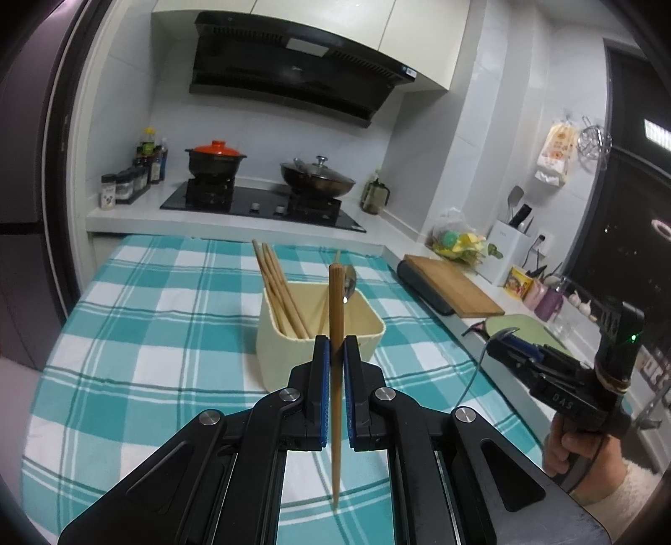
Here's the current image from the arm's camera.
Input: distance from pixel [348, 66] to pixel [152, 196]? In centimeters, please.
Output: It comes to 94.2 centimeters.
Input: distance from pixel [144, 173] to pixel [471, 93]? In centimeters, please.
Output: It comes to 137.0 centimeters.
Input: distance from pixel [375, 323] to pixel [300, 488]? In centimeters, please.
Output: It comes to 25.8 centimeters.
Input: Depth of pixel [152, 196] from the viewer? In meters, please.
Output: Roughly 0.755 meters from the viewpoint.
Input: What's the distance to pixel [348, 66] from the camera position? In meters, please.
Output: The depth is 0.821 meters.
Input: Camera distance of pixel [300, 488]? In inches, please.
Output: That's 9.1 inches.
